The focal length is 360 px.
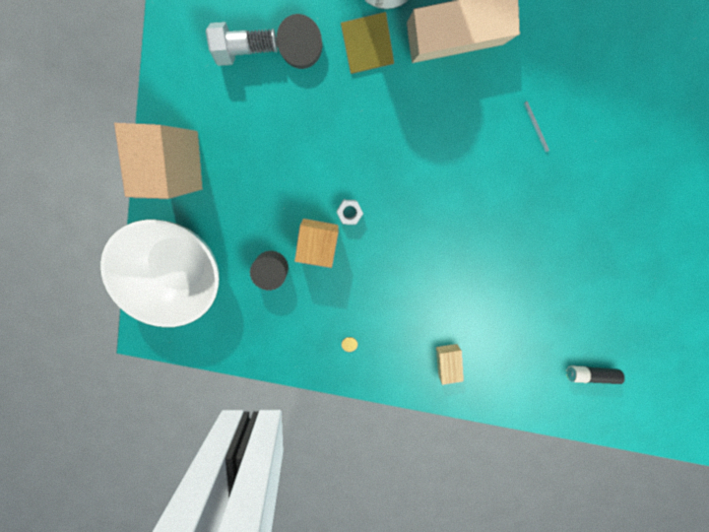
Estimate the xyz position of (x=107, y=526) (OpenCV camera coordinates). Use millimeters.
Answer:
(-1102, 1164, 1587)

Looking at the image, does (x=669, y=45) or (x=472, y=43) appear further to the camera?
(x=669, y=45)

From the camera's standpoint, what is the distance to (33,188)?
114.2cm

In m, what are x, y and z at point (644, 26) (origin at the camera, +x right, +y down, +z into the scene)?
(0.305, -0.252, 0.373)

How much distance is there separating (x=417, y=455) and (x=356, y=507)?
1.282 ft

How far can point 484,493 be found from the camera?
1.646 metres

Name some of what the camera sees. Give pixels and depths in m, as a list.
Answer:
- bolt (237,42): 0.337 m
- bowl (160,273): 0.422 m
- cap (269,270): 0.405 m
- nut (353,219): 0.406 m
- box (158,161): 0.307 m
- coin (350,344): 0.466 m

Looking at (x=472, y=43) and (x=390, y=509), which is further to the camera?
(x=390, y=509)

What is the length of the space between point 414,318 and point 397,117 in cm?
24.4

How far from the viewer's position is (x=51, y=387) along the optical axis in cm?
136.2

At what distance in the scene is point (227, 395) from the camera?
1.414 m

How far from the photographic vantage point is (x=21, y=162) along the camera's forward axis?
111.6 cm

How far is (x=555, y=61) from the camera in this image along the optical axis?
1.243ft

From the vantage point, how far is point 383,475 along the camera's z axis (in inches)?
62.28

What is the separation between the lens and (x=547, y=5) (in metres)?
0.363

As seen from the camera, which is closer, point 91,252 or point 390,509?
point 91,252

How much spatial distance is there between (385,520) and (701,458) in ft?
4.831

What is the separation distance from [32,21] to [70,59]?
4.97 inches
